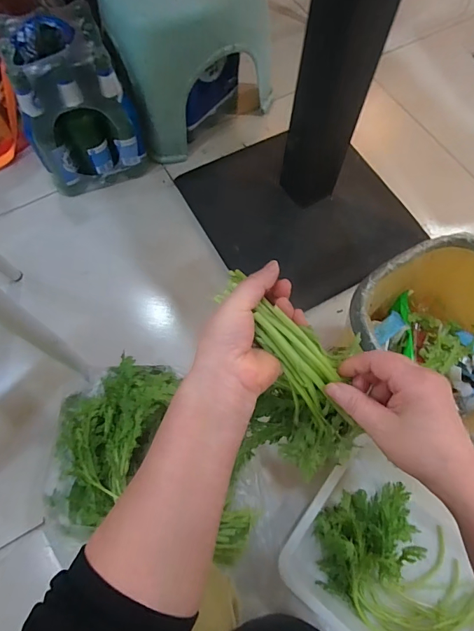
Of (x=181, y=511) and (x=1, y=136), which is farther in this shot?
(x=1, y=136)

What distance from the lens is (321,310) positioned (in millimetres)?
762

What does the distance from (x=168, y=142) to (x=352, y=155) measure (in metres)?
0.404

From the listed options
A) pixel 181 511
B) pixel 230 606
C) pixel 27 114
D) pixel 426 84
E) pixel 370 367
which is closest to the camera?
pixel 181 511

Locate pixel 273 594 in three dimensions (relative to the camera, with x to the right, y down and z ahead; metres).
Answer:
(0.051, 0.387, 0.547)

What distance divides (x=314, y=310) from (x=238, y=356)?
0.489 meters

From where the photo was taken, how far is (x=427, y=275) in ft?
2.068

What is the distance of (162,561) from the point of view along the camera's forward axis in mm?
258

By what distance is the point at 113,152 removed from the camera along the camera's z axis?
2.653 feet

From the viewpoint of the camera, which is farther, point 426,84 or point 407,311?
point 426,84

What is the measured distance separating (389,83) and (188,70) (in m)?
0.615

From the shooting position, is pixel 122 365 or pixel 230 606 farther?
pixel 122 365

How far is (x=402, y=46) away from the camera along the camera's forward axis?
1084mm

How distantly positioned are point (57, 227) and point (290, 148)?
1.641 ft

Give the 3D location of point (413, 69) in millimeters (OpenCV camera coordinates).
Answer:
(478, -666, 1072)

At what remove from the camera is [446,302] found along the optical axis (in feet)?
2.039

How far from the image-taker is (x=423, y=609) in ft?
1.910

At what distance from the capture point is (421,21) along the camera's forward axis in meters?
1.107

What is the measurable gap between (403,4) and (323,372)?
1293mm

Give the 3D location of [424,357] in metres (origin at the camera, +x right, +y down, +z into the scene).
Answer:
(0.274, 0.062, 0.577)

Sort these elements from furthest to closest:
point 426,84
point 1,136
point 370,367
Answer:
point 426,84 → point 1,136 → point 370,367

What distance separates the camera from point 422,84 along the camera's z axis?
106.9cm

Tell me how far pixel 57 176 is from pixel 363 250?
636mm
